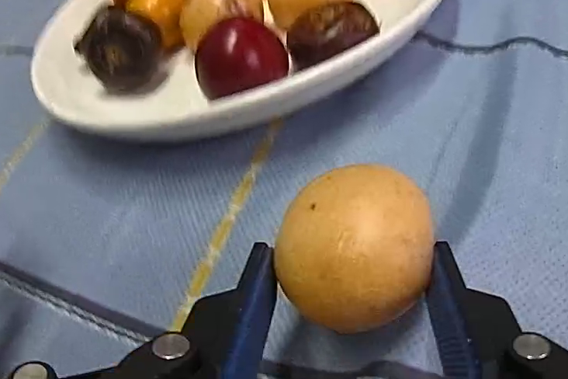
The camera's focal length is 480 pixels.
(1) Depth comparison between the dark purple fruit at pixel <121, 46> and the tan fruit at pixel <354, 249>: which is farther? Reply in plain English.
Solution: the dark purple fruit
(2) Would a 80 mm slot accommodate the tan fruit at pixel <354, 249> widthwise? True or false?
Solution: True.
